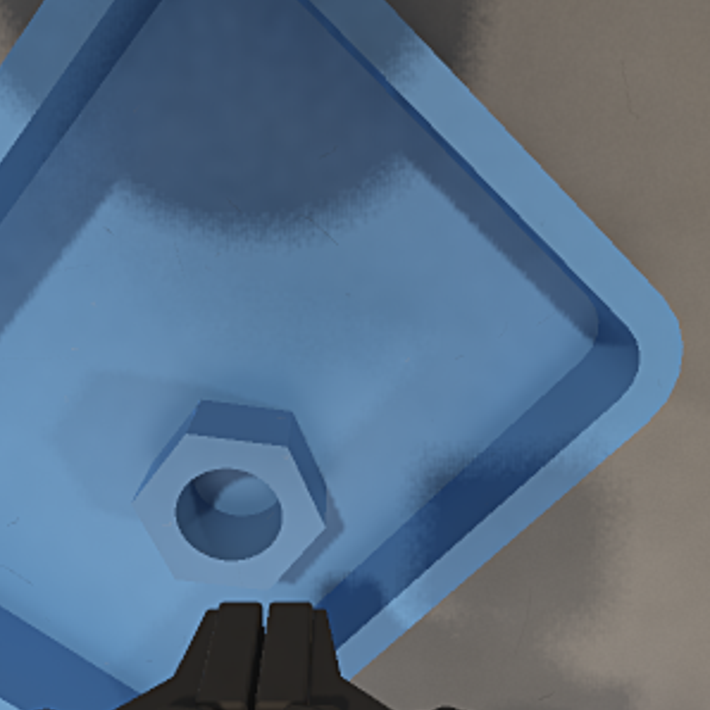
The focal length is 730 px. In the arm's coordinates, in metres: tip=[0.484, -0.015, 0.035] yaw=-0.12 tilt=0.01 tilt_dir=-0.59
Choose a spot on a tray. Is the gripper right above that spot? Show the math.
Tray: at (175, 279)
Where the gripper would land: (285, 494)
Error right in the image ≈ -0.021 m
Error up in the image ≈ 0.037 m
Image right, in the arm's axes = (cos(yaw), sin(yaw)) = (cos(-0.12), sin(-0.12)) = (0.993, -0.120)
Image up, in the arm's axes = (-sin(yaw), cos(yaw)) = (0.120, 0.993)
Move = error right × image right + error up × image up = -0.021 × (0.993, -0.120) + 0.037 × (0.120, 0.993) = (-0.016, 0.039) m
Target = tip + move = (0.484, -0.015) + (-0.016, 0.039) = (0.468, 0.024) m
Length of the move = √((-0.016)² + 0.039²) = 0.042 m
Lined up (within 0.02 m)? 0.042 ≥ 0.02, so no
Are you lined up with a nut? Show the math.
Nut: at (222, 534)
Where the gripper would land: (285, 494)
Error right in the image ≈ -0.014 m
Error up in the image ≈ -0.015 m
Image right, in the arm's axes = (cos(yaw), sin(yaw)) = (cos(-0.12), sin(-0.12)) = (0.993, -0.120)
Image up, in the arm's axes = (-sin(yaw), cos(yaw)) = (0.120, 0.993)
Move = error right × image right + error up × image up = -0.014 × (0.993, -0.120) + (-0.015) × (0.120, 0.993) = (-0.016, -0.013) m
Target = tip + move = (0.484, -0.015) + (-0.016, -0.013) = (0.468, -0.028) m
Length of the move = √((-0.016)² + (-0.013)²) = 0.021 m
Lined up (within 0.02 m)? 0.021 ≥ 0.02, so no
